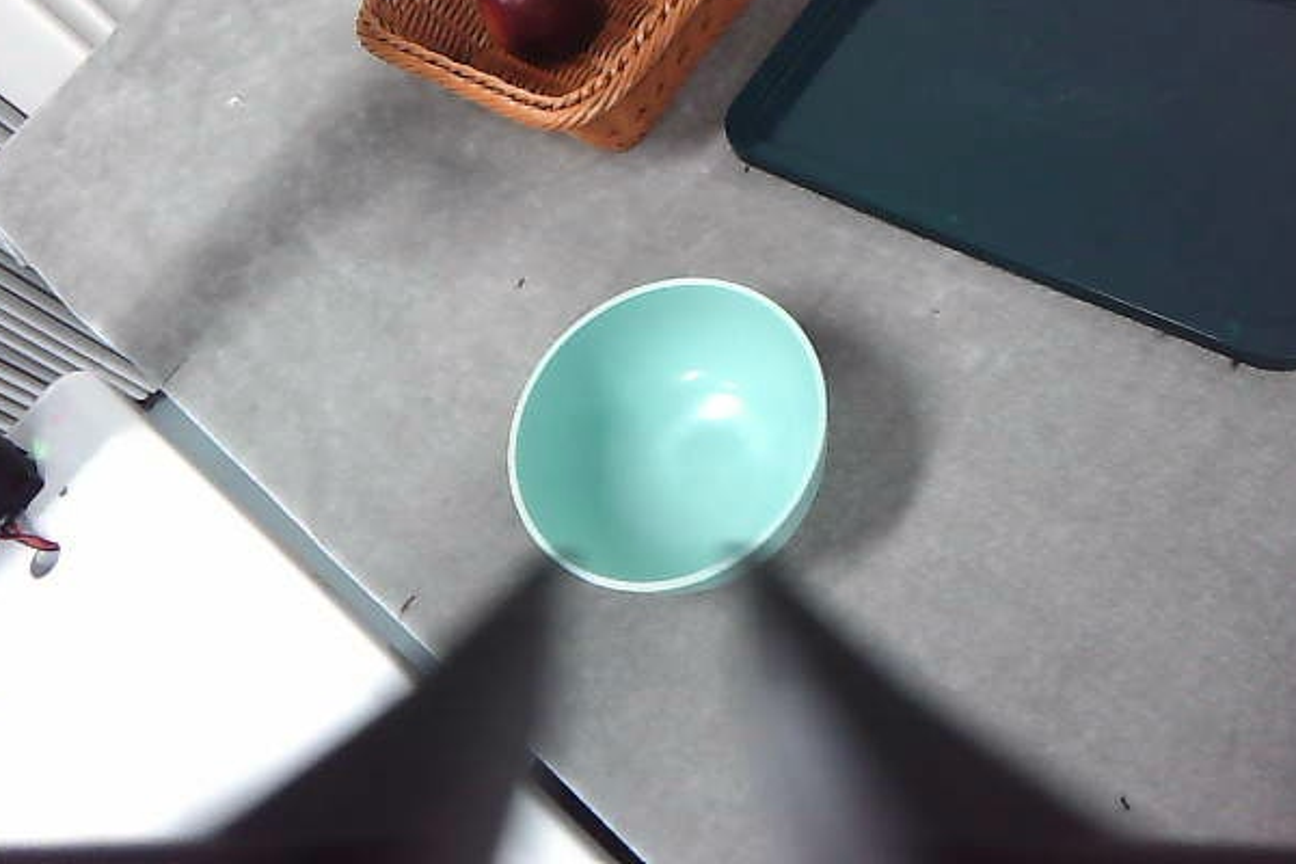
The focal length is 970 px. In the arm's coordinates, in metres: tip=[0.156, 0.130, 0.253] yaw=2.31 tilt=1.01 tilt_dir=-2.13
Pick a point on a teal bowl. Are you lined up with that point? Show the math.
Teal bowl: at (668, 435)
Going straight down, the gripper lands at: (942, 822)
Gap right in the picture ≈ -0.081 m
Gap up in the picture ≈ 0.141 m
Picture right, in the arm's axes = (cos(yaw), sin(yaw)) = (cos(2.31), sin(2.31)) = (-0.674, 0.739)
Picture up, in the arm's axes = (-sin(yaw), cos(yaw)) = (-0.739, -0.674)
Move = gap right * picture right + gap up * picture up = -0.081 * (-0.674, 0.739) + 0.141 * (-0.739, -0.674) = (-0.050, -0.155) m
New position = tip + move = (0.156, 0.130) + (-0.050, -0.155) = (0.106, -0.025) m
Length of the move = sqrt((-0.050)^2 + (-0.155)^2) = 0.163 m
Lined up (within 0.02 m)? 0.163 >= 0.02, so no
